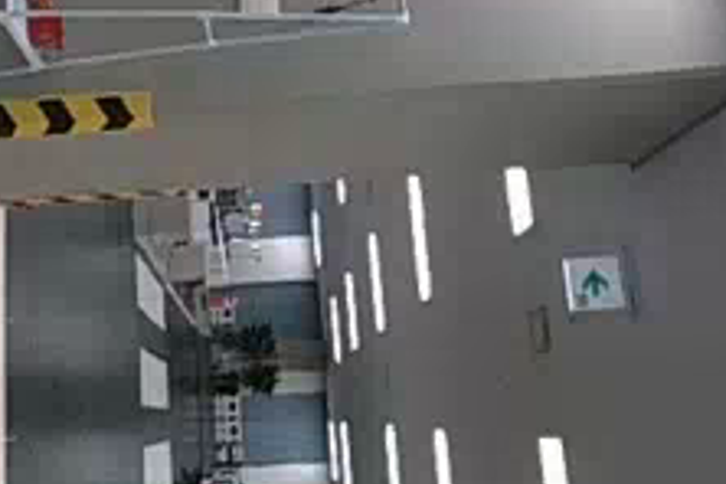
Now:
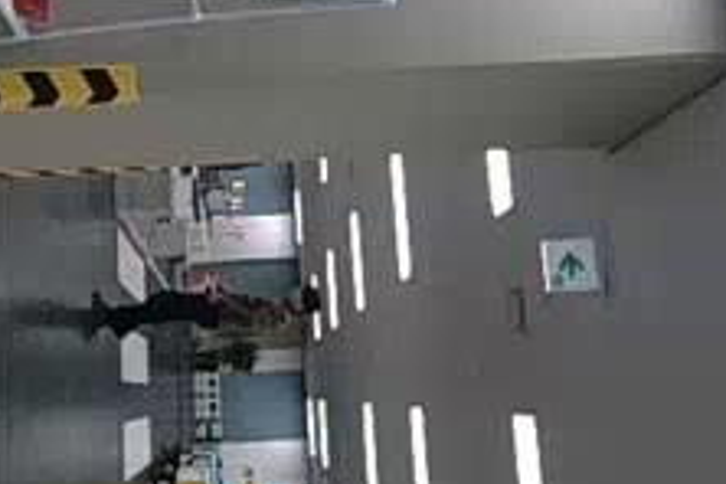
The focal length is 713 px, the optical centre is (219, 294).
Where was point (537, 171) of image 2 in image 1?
[559, 189]
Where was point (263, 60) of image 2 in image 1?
[276, 83]
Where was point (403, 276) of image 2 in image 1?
[424, 296]
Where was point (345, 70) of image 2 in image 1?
[358, 91]
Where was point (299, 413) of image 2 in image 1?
[321, 437]
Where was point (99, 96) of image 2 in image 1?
[114, 123]
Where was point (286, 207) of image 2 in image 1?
[304, 230]
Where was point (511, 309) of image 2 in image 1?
[535, 328]
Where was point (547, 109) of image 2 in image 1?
[565, 126]
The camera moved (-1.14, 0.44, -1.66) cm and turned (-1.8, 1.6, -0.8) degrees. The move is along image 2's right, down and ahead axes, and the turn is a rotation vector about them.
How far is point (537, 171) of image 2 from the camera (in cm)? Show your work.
In image 1: (559, 189)
Lens distortion: small
Without the rotation = (559, 189) rotated by (1.8, -1.6, 0.8) degrees = (538, 172)
Parallax in x = 538 − 537 = 1 px, too small to triangulate
Estimated depth ≈ 371.0 cm
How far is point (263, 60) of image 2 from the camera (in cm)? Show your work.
In image 1: (276, 83)
Lens distortion: small
Without the rotation = (276, 83) rotated by (1.8, -1.6, 0.8) degrees = (260, 60)
Parallax in x = 260 − 263 = -3 px, too small to triangulate
Estimated depth ≈ 220.6 cm
